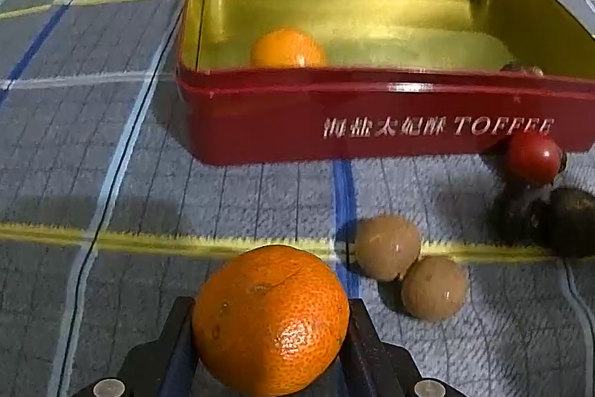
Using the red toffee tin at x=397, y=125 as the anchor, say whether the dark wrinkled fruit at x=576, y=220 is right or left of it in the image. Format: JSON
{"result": "right"}
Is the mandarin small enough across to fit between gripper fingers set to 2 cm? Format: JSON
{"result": false}
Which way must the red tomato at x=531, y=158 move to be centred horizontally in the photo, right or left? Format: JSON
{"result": "left"}
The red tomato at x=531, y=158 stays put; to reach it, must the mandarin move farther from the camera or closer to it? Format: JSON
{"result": "farther"}
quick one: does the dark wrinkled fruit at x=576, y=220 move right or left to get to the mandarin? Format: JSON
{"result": "left"}
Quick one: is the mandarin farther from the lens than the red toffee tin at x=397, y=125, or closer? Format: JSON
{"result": "closer"}
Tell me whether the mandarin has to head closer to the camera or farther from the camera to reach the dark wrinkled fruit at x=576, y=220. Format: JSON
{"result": "farther"}
